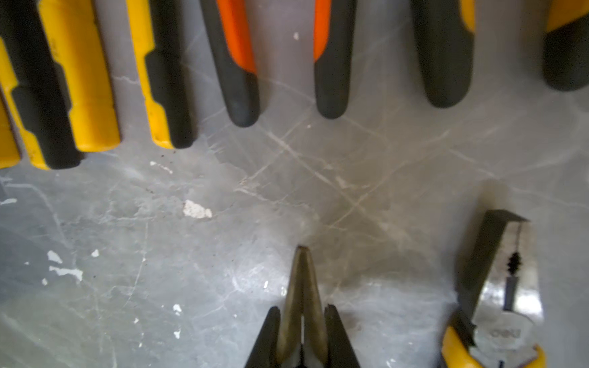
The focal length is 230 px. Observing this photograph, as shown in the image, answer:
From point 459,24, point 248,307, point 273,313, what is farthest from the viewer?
point 248,307

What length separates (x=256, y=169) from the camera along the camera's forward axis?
0.339ft

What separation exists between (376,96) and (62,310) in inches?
8.47

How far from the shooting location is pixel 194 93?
0.331ft

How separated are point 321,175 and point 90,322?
0.551 feet

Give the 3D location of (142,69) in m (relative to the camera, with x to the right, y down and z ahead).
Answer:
(-0.056, -0.039, 0.086)

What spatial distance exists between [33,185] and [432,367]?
22.9 centimetres

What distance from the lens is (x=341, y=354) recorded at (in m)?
0.067

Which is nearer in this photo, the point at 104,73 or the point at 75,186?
the point at 104,73

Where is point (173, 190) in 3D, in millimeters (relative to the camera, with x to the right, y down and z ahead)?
(-60, 3, 113)

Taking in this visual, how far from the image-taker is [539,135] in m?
0.083

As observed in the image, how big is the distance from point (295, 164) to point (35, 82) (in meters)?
0.117

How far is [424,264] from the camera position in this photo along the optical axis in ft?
0.326

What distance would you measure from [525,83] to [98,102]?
0.168 metres

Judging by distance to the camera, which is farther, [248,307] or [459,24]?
[248,307]

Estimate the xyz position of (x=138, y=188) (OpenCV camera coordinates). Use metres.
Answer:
(-0.079, 0.002, 0.115)

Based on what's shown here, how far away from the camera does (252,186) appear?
10.5 centimetres

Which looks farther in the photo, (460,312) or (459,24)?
(460,312)

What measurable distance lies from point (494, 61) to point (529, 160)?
1.47 inches

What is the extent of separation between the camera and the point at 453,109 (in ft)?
0.283

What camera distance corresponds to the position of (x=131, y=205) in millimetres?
118

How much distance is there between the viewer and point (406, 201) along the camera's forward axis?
0.313 feet

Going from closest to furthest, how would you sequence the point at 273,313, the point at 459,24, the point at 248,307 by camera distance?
the point at 459,24 < the point at 273,313 < the point at 248,307
